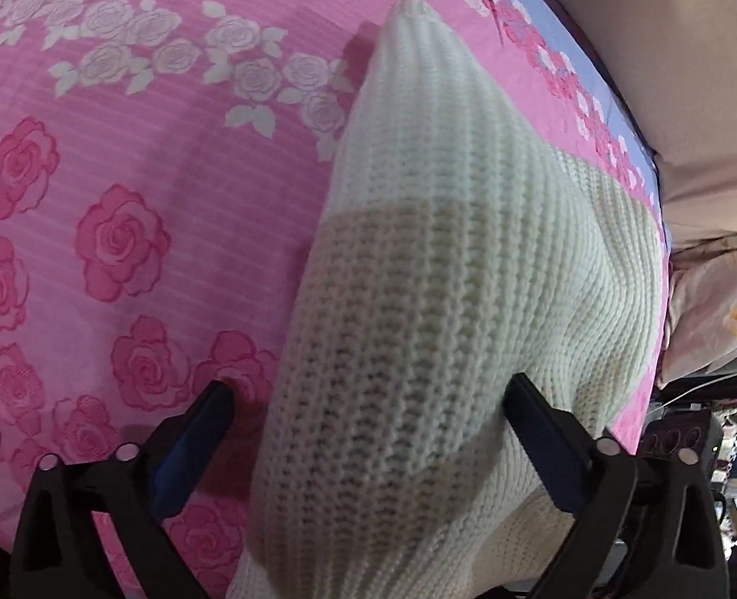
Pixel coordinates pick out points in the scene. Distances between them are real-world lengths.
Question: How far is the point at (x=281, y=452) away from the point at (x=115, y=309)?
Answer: About 6.9 centimeters, straight-line.

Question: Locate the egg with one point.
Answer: I can't answer that: there isn't an egg in the photo.

